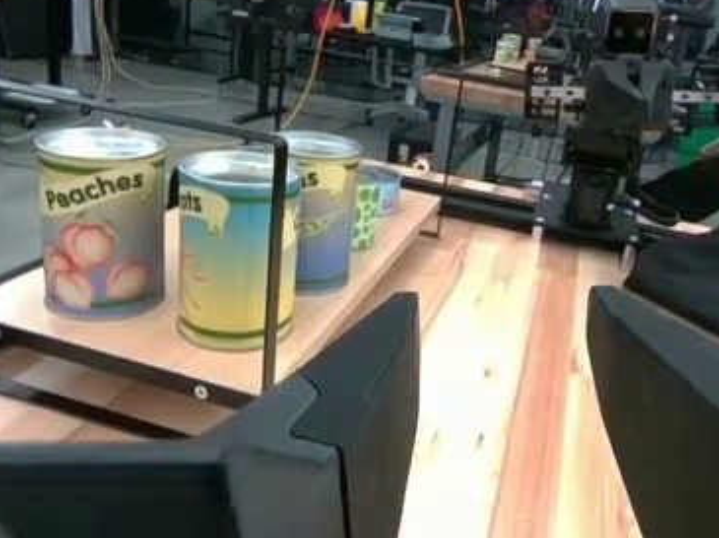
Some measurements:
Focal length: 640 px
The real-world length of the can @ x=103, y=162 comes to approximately 11.1 cm.
